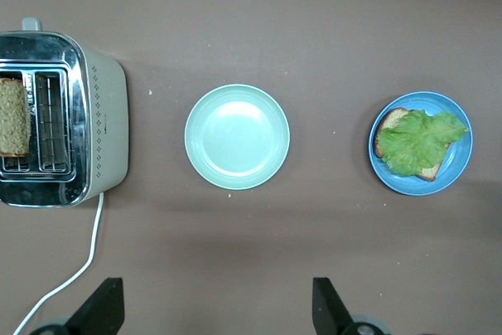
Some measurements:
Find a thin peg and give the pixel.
No thin peg visible.
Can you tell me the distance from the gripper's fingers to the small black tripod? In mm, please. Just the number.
No small black tripod in view.
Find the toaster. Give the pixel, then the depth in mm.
[97, 118], 478 mm
